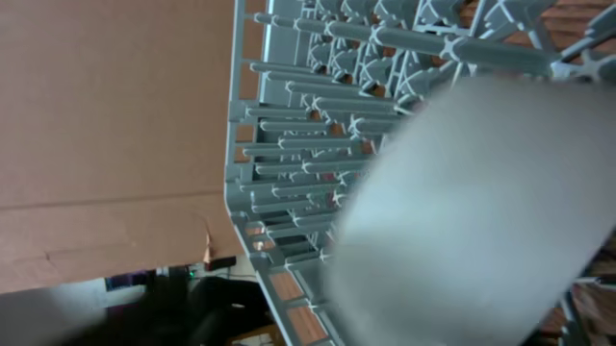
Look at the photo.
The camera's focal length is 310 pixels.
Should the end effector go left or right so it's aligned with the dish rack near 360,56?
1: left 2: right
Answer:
2
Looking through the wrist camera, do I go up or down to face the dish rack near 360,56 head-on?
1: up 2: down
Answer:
1
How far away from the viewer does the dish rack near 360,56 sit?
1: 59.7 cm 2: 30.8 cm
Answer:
2
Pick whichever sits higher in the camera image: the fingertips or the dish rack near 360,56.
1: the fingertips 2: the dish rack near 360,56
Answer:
2
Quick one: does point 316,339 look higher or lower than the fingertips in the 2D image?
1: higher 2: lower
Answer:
2
